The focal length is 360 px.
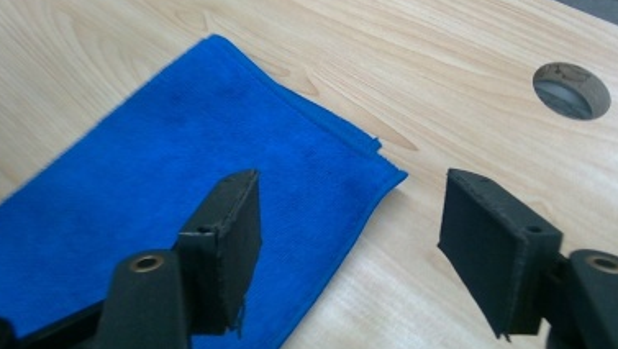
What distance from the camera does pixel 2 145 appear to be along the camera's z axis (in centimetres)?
21.4

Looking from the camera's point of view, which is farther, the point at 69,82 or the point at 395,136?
the point at 69,82

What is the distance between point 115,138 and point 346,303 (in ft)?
0.523

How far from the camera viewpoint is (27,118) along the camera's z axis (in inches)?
8.78

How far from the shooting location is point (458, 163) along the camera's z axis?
20.5 cm

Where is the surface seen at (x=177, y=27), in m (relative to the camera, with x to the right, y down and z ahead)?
(-0.094, -0.107, 0.259)

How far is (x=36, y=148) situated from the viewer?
21.3cm

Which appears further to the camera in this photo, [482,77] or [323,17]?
[323,17]

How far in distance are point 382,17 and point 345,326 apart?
21.6 cm

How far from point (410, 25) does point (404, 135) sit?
0.098 m

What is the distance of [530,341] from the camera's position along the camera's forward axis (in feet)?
0.529

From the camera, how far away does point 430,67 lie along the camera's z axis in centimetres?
23.9

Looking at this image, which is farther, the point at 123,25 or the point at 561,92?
the point at 123,25

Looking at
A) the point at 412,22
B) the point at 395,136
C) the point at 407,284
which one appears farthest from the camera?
the point at 412,22

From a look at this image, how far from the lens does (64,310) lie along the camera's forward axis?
165 mm

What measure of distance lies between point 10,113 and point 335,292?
0.736ft

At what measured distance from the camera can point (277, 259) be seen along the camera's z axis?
0.582 feet

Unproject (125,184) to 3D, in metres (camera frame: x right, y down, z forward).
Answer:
(-0.099, 0.005, 0.195)

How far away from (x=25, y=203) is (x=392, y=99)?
21.4 cm

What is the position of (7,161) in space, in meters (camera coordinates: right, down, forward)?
(-0.173, -0.008, 0.209)

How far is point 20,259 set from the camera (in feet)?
0.576

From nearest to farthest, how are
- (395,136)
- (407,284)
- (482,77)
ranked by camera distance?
(407,284) < (395,136) < (482,77)

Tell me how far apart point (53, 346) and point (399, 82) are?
0.218m
